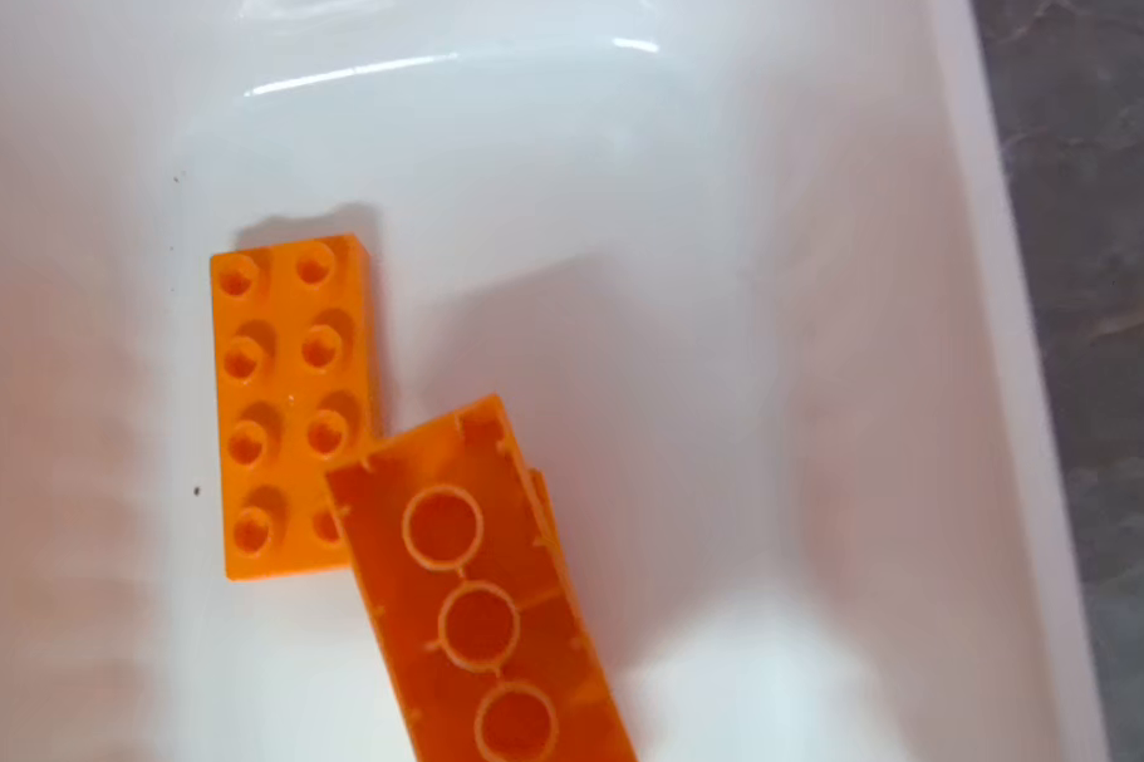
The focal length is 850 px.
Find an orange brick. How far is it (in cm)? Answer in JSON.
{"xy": [288, 295], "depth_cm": 17.2}
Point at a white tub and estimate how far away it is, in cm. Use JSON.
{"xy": [530, 8], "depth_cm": 17.4}
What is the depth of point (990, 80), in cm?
18.2
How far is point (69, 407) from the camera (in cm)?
16.0
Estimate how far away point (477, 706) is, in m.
0.134
